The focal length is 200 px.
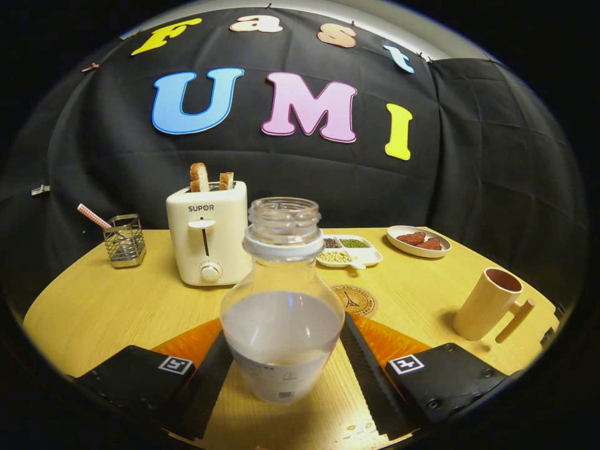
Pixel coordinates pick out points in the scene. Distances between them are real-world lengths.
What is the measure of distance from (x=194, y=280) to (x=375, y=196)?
28.53 inches

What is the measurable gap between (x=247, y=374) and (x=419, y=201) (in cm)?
103.2

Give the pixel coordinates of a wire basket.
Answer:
(125,240)

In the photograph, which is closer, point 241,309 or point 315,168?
point 241,309

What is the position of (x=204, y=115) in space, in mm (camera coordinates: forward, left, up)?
(491, 286, 387)

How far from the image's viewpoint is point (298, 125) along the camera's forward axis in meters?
0.59

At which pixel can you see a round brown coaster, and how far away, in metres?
(357, 301), 0.265 metres

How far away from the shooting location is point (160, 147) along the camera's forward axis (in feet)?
1.55

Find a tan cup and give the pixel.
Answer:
(488, 303)

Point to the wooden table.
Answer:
[102, 306]

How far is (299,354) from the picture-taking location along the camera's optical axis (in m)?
0.08

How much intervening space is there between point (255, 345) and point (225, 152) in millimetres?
606

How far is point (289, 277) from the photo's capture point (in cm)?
8.8

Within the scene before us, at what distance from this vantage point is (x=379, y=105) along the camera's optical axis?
0.66 metres

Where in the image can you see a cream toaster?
(208, 234)

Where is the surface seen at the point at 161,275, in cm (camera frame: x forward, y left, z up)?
(30.1, 25.3, -10.3)

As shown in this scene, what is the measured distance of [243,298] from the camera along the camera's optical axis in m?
0.09

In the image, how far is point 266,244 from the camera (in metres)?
0.08

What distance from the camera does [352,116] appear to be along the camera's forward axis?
0.64m

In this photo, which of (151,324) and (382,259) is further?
(382,259)

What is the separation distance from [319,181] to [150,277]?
0.58 meters

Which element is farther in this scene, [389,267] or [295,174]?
[295,174]
